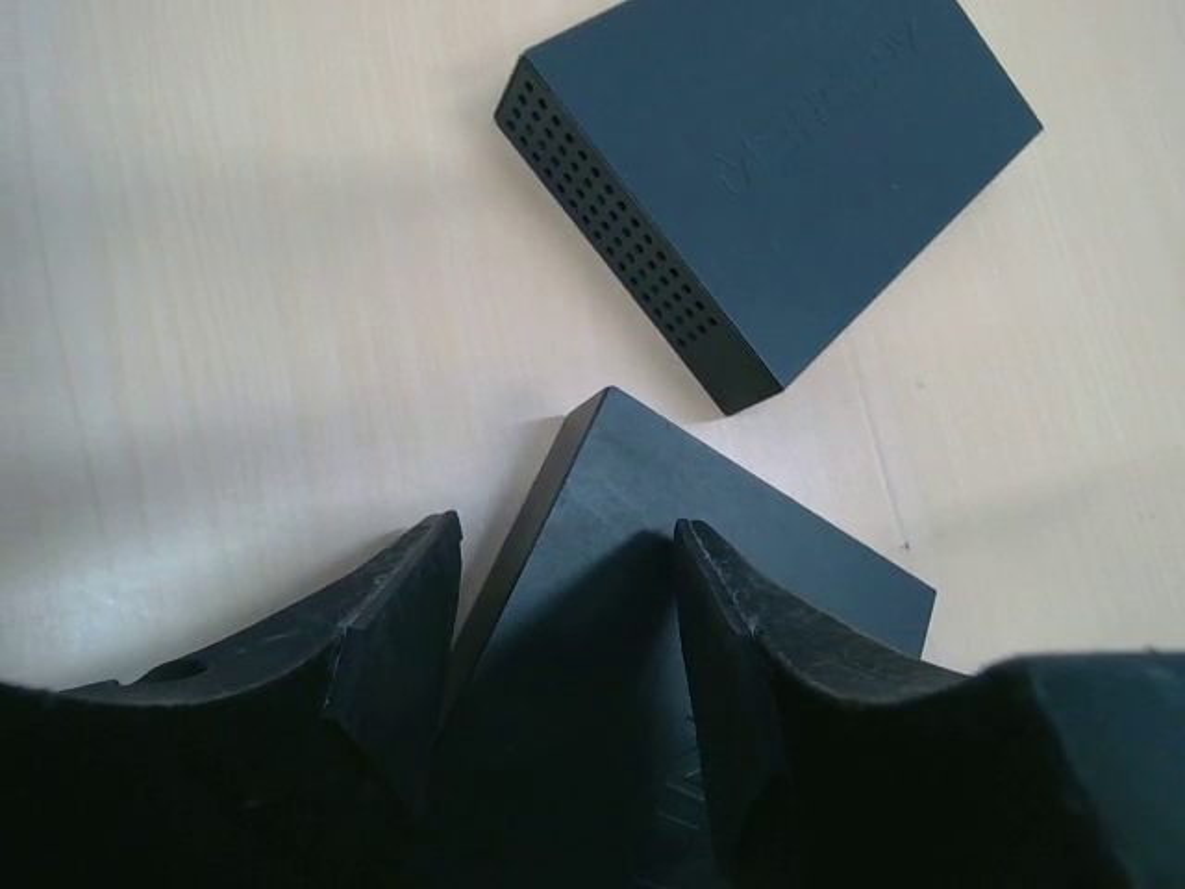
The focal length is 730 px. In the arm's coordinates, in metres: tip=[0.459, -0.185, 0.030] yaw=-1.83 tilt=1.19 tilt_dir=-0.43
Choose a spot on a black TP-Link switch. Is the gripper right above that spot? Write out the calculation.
Black TP-Link switch: at (760, 158)
Spot straight below the gripper: (569, 533)
Gap right in the image ≈ 0.049 m
Gap up in the image ≈ 0.100 m
Image right, in the arm's axes = (cos(yaw), sin(yaw)) = (cos(-1.83), sin(-1.83)) = (-0.256, -0.967)
Image up, in the arm's axes = (-sin(yaw), cos(yaw)) = (0.967, -0.256)
Move = gap right × image right + gap up × image up = 0.049 × (-0.256, -0.967) + 0.100 × (0.967, -0.256) = (0.084, -0.073) m
Goal = tip + move = (0.459, -0.185) + (0.084, -0.073) = (0.543, -0.258) m
Length of the move = √(0.084² + (-0.073)²) = 0.111 m
Lined up (within 0.02 m)? 0.111 ≥ 0.02, so no
